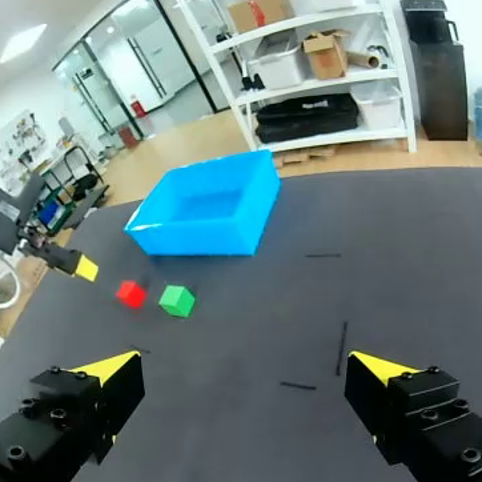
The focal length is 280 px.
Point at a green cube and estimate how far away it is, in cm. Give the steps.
Pixel: (176, 301)
Edges: (162, 293), (192, 308)
Span in the image = sqrt((192 - 162)^2 + (308 - 293)^2) = 34 px
Actual span ≈ 4.5 cm
Depth = focal length * actual span / span in the image = 280 * 4.5 / 34 = 37.1 cm
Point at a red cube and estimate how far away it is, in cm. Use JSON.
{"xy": [131, 294], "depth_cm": 40.1}
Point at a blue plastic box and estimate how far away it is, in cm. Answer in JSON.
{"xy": [208, 208], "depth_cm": 51.3}
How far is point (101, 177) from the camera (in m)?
3.44
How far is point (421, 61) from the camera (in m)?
1.15
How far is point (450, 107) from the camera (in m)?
1.29
